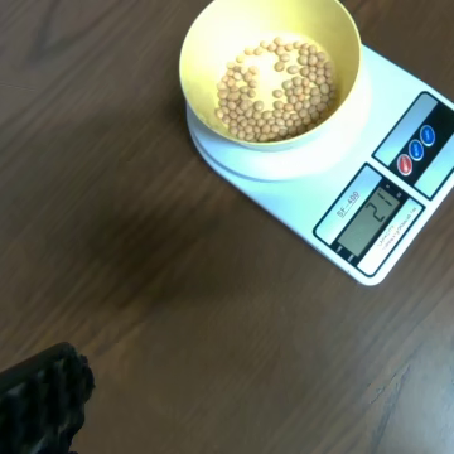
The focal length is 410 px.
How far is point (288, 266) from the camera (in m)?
0.32
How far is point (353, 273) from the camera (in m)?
0.29
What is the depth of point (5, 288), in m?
0.34
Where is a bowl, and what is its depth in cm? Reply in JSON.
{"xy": [236, 23], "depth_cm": 29.3}
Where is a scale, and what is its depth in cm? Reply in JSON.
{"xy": [357, 187], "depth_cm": 30.3}
